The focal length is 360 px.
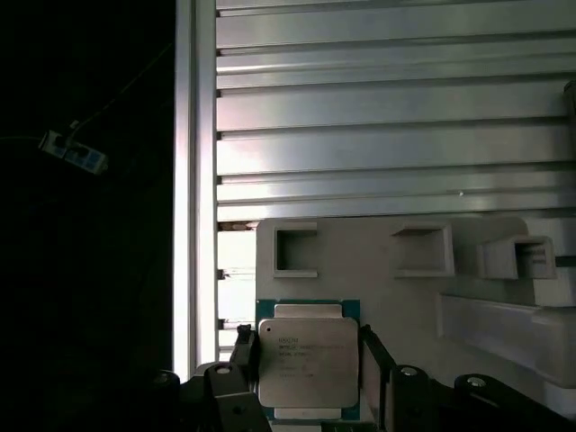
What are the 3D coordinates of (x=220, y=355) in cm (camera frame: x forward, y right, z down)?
(28.3, -5.3, 10.5)

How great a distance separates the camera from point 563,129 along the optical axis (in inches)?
11.66

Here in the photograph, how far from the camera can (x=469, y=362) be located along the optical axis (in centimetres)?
26.8

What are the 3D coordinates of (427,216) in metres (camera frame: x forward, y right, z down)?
(0.292, 0.116, -0.005)

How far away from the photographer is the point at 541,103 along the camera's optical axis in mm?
300

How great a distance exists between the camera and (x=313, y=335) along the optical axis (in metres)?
0.148

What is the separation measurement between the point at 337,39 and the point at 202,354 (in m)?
0.294

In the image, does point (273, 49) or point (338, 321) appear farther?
point (273, 49)

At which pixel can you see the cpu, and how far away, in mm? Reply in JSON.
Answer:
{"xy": [302, 362], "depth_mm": 148}

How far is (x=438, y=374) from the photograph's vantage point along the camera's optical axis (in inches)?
10.56

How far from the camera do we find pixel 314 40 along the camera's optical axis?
31.8cm

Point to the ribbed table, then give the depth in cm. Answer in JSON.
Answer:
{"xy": [378, 108], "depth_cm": 30.6}

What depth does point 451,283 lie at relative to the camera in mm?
277

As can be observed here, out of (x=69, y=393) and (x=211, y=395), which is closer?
(x=211, y=395)

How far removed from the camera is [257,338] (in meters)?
0.150

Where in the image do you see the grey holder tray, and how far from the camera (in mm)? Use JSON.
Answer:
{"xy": [388, 280], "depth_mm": 279}

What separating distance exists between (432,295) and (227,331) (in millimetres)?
164

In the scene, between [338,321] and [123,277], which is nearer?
[338,321]

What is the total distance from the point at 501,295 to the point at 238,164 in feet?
0.773

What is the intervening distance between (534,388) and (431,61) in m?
0.276
